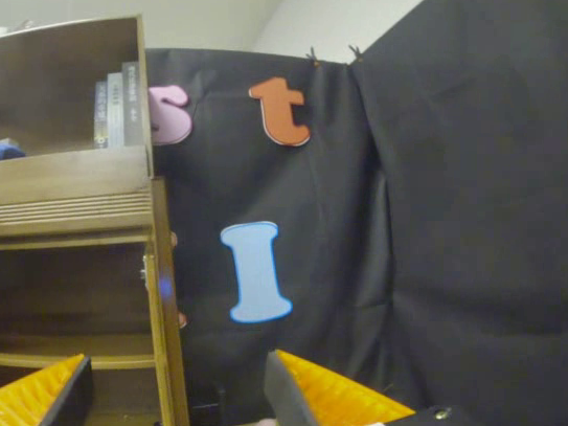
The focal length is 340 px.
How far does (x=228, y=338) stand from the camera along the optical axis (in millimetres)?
822

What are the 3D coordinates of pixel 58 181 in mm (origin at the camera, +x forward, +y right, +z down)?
(428, -342, -59)

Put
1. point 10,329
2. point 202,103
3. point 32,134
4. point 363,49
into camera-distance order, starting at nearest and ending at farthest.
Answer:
1. point 10,329
2. point 32,134
3. point 202,103
4. point 363,49

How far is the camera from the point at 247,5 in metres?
1.977

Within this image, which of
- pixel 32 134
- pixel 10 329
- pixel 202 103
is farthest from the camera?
pixel 202 103

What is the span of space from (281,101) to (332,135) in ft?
0.703

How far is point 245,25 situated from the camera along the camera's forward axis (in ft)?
7.164

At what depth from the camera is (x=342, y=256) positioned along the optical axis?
1000mm

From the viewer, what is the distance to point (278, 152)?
3.387 feet

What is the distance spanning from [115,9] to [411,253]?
7.701 ft

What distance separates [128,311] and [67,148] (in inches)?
21.80

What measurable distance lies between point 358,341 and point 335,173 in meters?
0.601

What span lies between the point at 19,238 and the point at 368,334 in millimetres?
988

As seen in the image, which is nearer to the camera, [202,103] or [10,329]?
[10,329]

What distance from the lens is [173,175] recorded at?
88.2cm

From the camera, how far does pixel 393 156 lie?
1.084m

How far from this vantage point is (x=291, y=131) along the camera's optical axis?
107.3 centimetres

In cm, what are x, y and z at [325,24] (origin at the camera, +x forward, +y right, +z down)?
(152.4, 30.8, -110.6)

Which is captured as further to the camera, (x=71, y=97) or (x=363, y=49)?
(x=363, y=49)

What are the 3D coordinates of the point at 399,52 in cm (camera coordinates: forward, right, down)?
(105.7, 47.1, -64.0)

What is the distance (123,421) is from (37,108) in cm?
106.8

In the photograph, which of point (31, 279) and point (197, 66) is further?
point (197, 66)

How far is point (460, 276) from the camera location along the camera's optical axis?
2.740 ft
